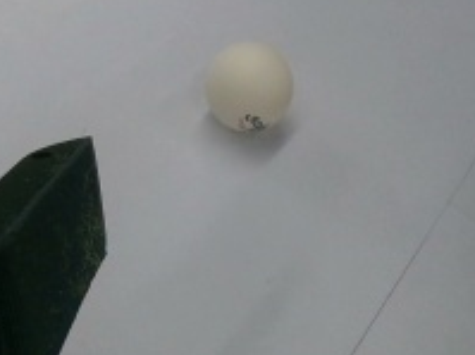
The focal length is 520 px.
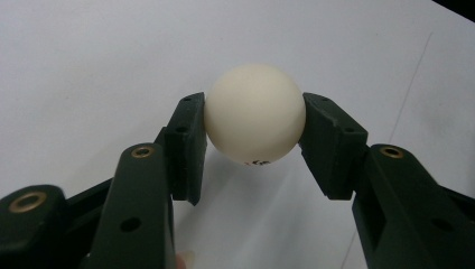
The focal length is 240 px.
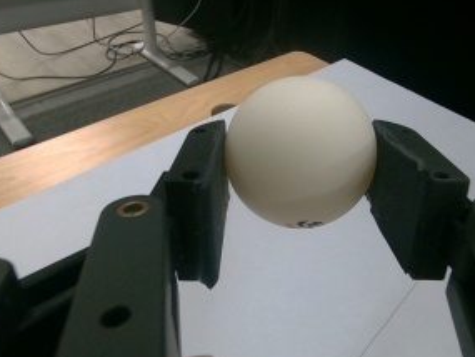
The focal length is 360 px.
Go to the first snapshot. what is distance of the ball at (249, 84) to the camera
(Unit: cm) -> approx. 22.1 centimeters
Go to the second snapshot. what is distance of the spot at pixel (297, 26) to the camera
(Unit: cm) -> approx. 20.1 centimeters
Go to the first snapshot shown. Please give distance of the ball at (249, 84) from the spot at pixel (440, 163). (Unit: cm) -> approx. 10.5 centimeters
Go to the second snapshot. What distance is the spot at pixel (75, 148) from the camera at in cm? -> approx. 12.0 centimeters
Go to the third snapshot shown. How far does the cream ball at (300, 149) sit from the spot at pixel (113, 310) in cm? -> approx. 6.0 centimeters
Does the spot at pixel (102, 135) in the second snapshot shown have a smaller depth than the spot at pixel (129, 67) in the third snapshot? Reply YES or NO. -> YES
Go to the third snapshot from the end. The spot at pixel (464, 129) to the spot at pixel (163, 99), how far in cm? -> approx. 15.6 centimeters
